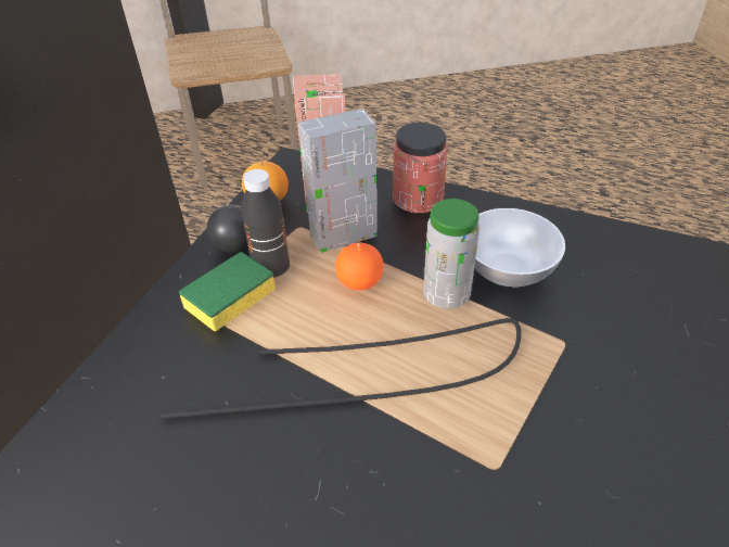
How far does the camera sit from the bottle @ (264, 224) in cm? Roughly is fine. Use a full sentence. Relative to the camera, the bottle @ (264, 224) sits at a depth of 78 cm.
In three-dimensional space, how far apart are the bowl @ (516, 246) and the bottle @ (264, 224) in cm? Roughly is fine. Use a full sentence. distance from the bowl @ (516, 246) to the bottle @ (264, 224) is roughly 36 cm
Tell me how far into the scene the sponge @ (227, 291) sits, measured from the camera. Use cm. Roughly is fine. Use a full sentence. The sponge @ (227, 291) sits 78 cm from the camera.
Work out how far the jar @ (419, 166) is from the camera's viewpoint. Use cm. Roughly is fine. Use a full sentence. The estimated depth of the jar @ (419, 166) from the camera is 88 cm.
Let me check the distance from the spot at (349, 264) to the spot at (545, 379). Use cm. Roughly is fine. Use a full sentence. distance from the spot at (349, 264) to the spot at (545, 379) is roughly 28 cm
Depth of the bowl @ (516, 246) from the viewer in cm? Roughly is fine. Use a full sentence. The distance from the camera to the bowl @ (516, 246) is 87 cm.
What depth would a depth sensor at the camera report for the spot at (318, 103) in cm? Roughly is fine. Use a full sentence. Looking through the camera, the spot at (318, 103) is about 83 cm away.
